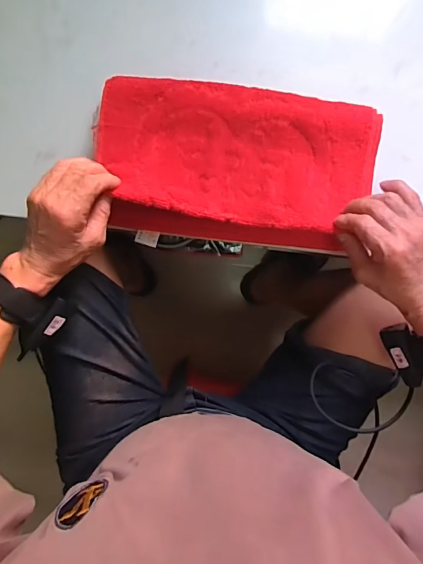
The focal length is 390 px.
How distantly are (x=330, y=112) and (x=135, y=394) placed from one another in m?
0.44

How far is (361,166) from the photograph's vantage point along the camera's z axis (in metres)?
0.46

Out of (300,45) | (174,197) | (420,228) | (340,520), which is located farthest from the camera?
(300,45)

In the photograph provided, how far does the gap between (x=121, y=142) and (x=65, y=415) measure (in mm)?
366

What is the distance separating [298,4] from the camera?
503mm

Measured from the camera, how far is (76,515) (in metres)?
0.28

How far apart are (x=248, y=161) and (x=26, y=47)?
318 mm

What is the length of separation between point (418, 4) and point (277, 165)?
0.28 meters

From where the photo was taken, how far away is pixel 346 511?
31.9 cm

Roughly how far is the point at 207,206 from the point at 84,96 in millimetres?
225

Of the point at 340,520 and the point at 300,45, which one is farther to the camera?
the point at 300,45

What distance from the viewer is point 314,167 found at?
46.2 centimetres

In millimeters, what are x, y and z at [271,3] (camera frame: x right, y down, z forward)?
(78, -363, 502)

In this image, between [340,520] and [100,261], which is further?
[100,261]

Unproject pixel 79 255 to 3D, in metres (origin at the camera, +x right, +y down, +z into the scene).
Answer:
(-0.141, -0.028, 0.412)

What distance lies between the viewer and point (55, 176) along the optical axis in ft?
1.30

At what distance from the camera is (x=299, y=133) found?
0.46 metres

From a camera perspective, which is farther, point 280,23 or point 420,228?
point 280,23

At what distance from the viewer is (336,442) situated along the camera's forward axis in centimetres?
53.6

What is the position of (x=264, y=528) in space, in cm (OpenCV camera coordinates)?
(3.7, 17.5, 27.3)

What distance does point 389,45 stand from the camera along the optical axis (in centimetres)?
48.9

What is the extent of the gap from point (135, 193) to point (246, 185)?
0.14 metres

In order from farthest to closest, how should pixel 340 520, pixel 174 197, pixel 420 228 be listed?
1. pixel 174 197
2. pixel 420 228
3. pixel 340 520
